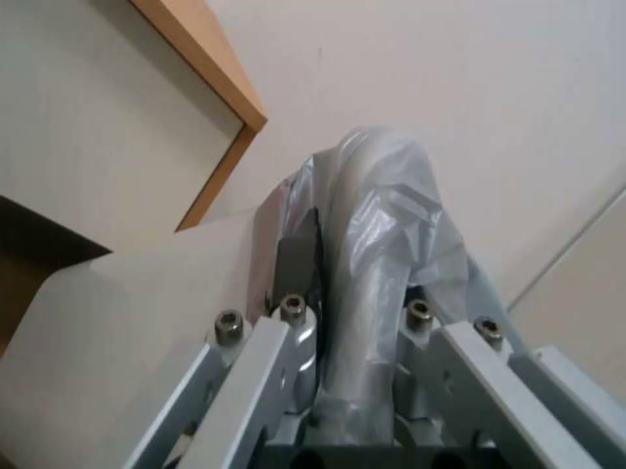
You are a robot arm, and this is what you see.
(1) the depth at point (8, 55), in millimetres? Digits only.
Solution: 170
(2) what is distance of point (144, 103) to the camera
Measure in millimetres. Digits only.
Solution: 210
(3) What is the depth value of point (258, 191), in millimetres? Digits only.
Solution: 654
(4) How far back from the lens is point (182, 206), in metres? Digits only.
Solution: 0.261
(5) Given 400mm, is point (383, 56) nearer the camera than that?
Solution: no
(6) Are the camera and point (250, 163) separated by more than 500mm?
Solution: yes
